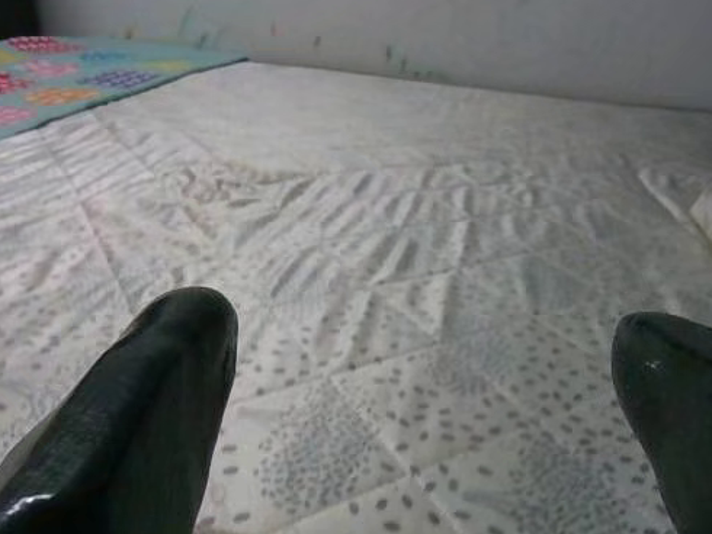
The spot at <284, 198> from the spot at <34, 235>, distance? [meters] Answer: about 0.265 m
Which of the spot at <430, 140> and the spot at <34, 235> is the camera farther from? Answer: the spot at <430, 140>
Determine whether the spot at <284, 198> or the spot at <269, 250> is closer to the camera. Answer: the spot at <269, 250>
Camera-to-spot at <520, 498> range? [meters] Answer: about 0.326 m
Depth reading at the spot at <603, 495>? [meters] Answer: about 0.331 m
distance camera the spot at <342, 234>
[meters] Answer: about 0.639 m
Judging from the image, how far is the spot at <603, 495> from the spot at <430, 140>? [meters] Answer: about 0.758 m
